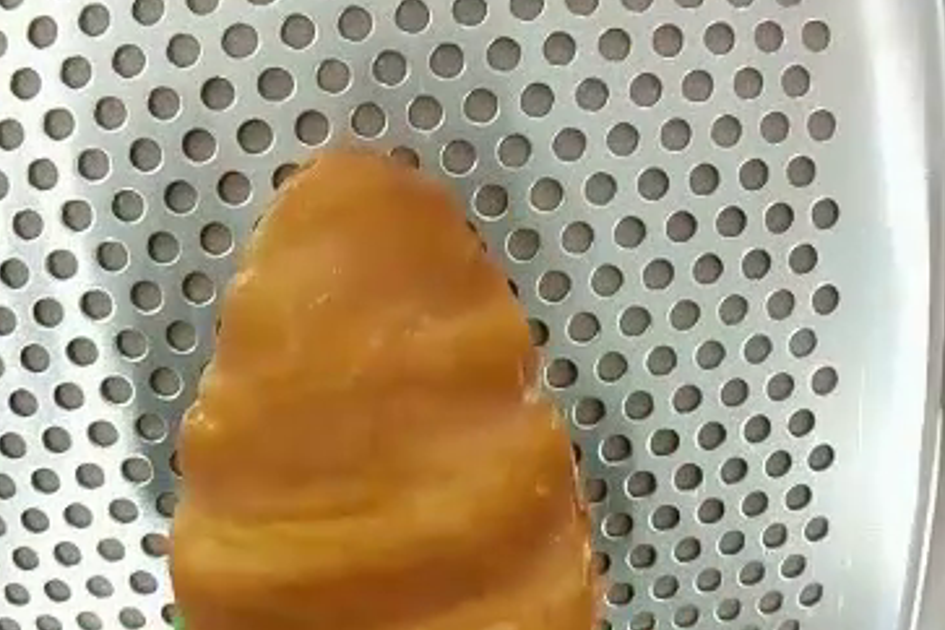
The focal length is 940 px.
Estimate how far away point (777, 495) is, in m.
0.15
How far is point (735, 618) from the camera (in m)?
0.16
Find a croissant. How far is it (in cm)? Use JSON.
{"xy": [378, 545], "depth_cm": 10.6}
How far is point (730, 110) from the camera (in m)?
0.13
